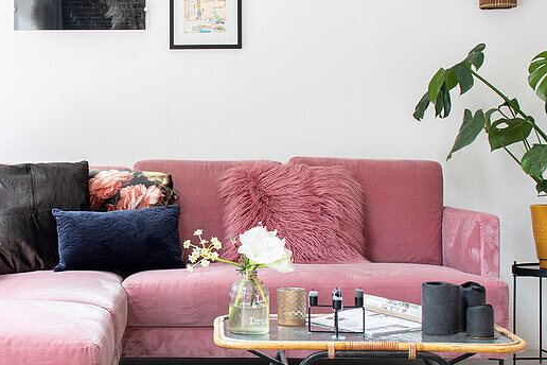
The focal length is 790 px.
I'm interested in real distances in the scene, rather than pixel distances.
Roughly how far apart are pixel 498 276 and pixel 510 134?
577 millimetres

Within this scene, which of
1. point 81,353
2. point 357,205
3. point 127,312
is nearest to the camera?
point 81,353

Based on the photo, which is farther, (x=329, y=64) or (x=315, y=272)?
(x=329, y=64)

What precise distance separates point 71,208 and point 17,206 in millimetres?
215

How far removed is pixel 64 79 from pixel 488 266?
6.97ft

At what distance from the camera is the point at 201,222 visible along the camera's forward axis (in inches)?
136

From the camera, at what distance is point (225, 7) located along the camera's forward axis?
3.80 m

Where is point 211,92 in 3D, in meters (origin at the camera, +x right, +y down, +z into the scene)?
(-0.30, -0.43, 3.81)

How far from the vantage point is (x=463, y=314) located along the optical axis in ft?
6.91

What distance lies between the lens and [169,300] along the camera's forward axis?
2876mm

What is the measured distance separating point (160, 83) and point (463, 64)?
1.42 meters

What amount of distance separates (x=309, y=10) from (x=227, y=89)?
1.80 ft

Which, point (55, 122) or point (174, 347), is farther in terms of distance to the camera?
point (55, 122)

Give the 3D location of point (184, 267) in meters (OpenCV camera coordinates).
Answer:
(-0.36, 0.34, 3.20)

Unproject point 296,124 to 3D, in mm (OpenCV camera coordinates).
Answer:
(109, -278, 3828)

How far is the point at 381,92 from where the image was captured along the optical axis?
12.6 feet

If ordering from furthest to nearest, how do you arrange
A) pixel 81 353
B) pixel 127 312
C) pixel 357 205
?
1. pixel 357 205
2. pixel 127 312
3. pixel 81 353

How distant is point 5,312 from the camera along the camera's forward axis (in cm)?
205

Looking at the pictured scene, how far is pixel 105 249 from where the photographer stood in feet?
10.1

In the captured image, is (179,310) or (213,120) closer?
(179,310)

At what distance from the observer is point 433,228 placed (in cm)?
353

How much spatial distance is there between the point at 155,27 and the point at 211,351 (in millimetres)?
1669

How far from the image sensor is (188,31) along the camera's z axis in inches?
150
